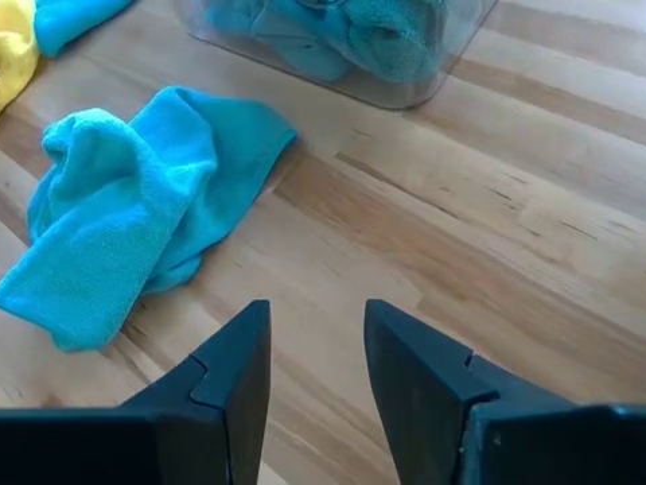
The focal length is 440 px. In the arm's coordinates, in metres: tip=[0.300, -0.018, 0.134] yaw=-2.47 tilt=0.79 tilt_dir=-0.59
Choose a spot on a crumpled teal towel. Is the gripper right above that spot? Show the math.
Crumpled teal towel: pixel (135, 214)
Where the gripper would land: (379, 375)
Gap right in the image: about -0.130 m
Gap up in the image: about 0.088 m
Image right, in the arm's axes = (cos(yaw), sin(yaw)) = (cos(-2.47), sin(-2.47)) = (-0.783, -0.622)
Image up, in the arm's axes = (-sin(yaw), cos(yaw)) = (0.622, -0.783)
Move = gap right * image right + gap up * image up = -0.130 * (-0.783, -0.622) + 0.088 * (0.622, -0.783) = (0.157, 0.012) m
Goal = tip + move = (0.300, -0.018) + (0.157, 0.012) = (0.457, -0.006) m
Distance to move = sqrt(0.157^2 + 0.012^2) = 0.157 m
Lined up (within 0.02 m)? 0.157 >= 0.02, so no
